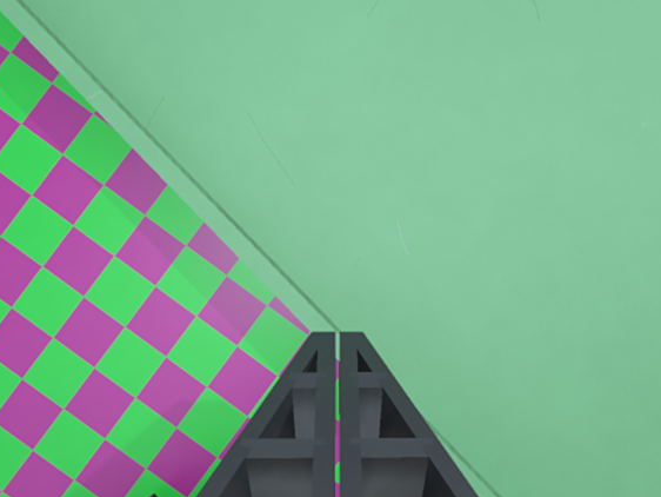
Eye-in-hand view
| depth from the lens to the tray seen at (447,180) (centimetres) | 14 |
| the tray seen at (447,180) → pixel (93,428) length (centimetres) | 10 |
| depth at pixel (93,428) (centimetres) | 15 |
